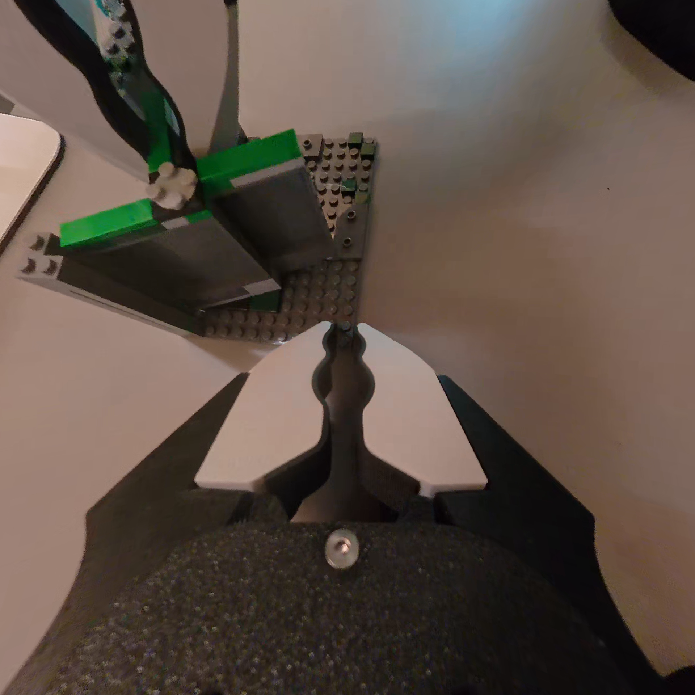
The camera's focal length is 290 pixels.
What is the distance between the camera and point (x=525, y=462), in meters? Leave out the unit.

0.068

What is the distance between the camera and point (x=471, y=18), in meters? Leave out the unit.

0.185

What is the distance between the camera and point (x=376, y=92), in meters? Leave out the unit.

0.183

